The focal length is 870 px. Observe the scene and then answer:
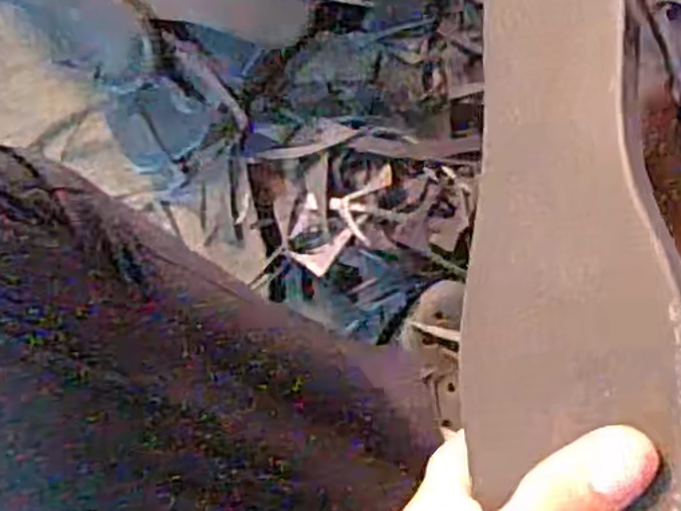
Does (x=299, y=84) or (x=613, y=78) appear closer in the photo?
(x=613, y=78)

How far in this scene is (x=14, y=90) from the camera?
2.506ft

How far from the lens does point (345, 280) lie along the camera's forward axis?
65.5cm

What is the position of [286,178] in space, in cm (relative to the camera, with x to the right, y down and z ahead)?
(-4.1, -6.1, 70.0)

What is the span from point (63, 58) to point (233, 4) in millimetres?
157

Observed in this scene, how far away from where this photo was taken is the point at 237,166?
0.71 m

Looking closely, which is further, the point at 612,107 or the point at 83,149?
the point at 83,149

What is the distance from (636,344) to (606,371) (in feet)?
0.04

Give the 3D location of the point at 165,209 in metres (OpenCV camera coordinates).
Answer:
(-0.140, -0.038, 0.722)

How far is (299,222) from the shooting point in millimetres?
680

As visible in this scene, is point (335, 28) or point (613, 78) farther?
point (335, 28)

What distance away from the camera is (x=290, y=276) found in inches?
26.83

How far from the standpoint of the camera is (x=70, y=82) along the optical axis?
0.74 metres

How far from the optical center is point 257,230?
69.8 centimetres

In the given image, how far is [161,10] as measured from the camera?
700mm

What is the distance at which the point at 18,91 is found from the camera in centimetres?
76.3

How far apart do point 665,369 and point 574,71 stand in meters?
0.11

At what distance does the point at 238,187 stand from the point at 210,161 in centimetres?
3.2

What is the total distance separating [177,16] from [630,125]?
497mm

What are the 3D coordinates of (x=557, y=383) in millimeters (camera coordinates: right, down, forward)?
(68, 40, 267)

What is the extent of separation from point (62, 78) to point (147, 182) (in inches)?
4.51
